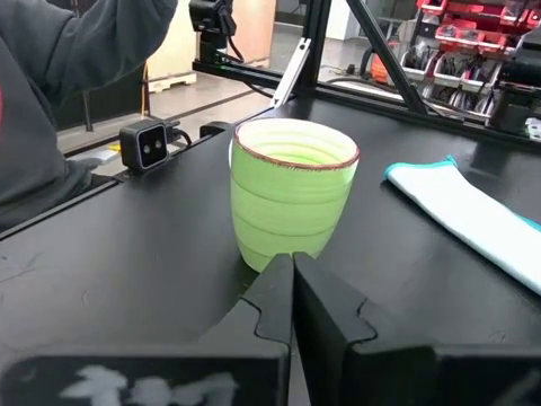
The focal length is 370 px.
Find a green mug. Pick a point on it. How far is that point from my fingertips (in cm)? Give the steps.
Where the fingertips would meet: pixel (289, 266), depth ~ 10.9 cm
Green mug: pixel (278, 201), depth ~ 24.3 cm
Forward = object depth - fingertip depth = 24.3 - 10.9 = 13.4 cm
Right of the fingertips ~ 0.6 cm
Down from the fingertips ~ -2.1 cm
Straight-line distance = sqrt(forward**2 + right**2 + down**2) = sqrt(13.4**2 + 0.6**2 + (-2.1)**2) = 13.6 cm
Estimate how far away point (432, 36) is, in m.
2.085
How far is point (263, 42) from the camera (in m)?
3.974
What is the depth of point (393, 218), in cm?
37.9
